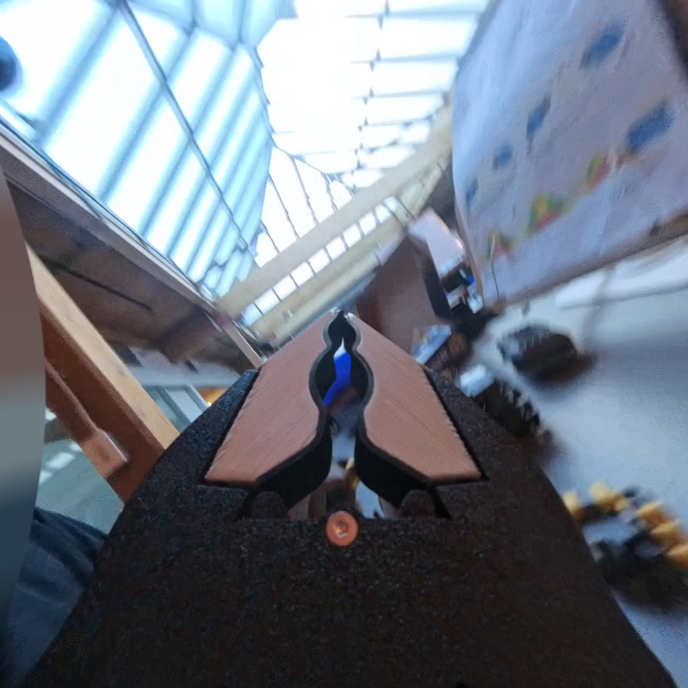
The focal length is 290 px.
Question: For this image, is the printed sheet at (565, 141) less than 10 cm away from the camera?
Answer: No.

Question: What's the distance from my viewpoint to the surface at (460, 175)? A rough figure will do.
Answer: Approximately 49 cm.

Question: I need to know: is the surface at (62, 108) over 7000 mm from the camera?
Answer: No.

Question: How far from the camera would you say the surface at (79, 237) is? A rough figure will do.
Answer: Approximately 293 cm.

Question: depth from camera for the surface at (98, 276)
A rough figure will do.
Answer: Approximately 346 cm.

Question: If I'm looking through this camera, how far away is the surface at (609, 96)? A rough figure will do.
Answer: Approximately 28 cm.

